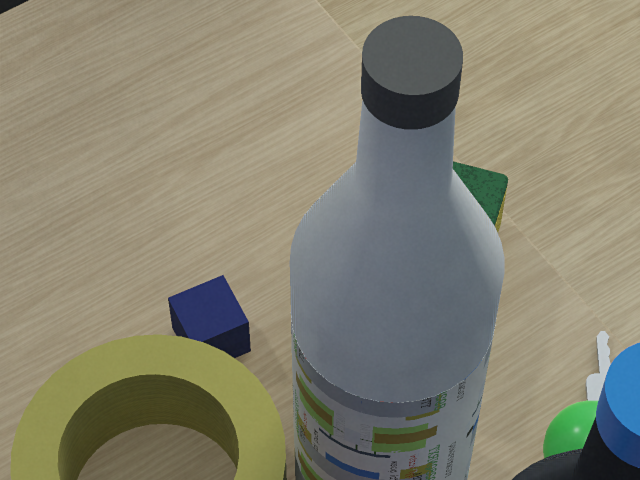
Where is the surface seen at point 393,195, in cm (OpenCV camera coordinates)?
(2.3, -1.4, 53.5)

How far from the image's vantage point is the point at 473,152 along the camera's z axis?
1822 mm

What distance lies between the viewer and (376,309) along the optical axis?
56.7 cm

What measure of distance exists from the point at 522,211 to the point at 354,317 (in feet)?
4.03

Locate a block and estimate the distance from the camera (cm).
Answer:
(211, 317), 76.6 cm

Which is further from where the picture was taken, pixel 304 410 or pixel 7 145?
pixel 7 145

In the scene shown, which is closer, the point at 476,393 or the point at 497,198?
the point at 476,393

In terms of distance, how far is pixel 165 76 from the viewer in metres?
0.88

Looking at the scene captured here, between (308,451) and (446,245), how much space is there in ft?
0.51

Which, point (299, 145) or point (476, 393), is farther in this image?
point (299, 145)

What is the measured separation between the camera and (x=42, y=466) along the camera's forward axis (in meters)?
0.70

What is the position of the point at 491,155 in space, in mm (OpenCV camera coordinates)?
(185, -91, 1819)

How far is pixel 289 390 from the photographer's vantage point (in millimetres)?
777

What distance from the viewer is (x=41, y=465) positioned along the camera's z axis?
70.4cm

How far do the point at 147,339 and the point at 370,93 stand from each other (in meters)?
0.27

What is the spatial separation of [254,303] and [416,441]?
0.18 meters

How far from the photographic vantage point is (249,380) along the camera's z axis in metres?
0.73

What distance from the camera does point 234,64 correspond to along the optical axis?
2.886 feet
